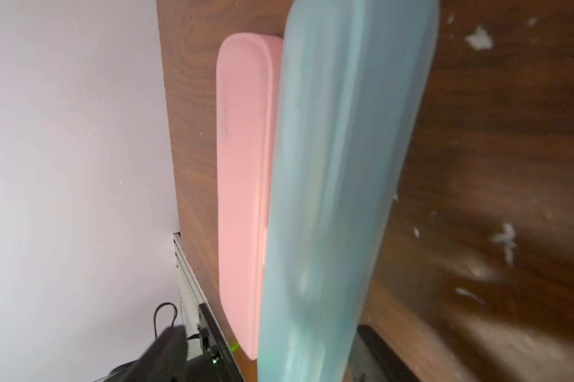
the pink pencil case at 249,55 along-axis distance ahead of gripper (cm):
9.5
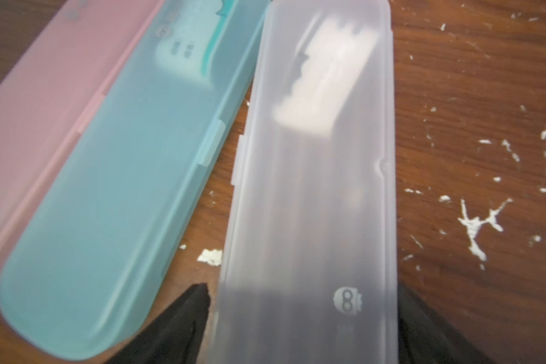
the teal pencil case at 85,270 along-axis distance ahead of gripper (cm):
1.4
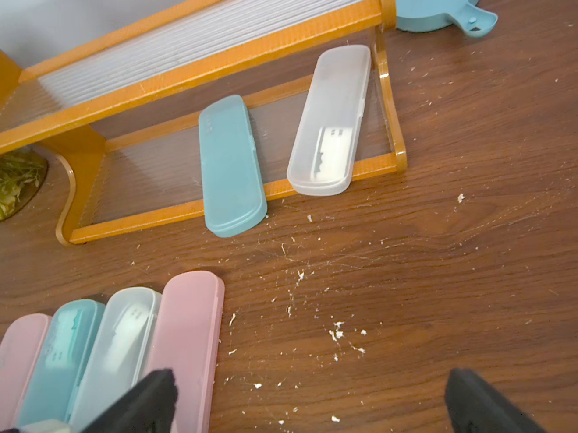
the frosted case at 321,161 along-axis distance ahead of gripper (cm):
26.9
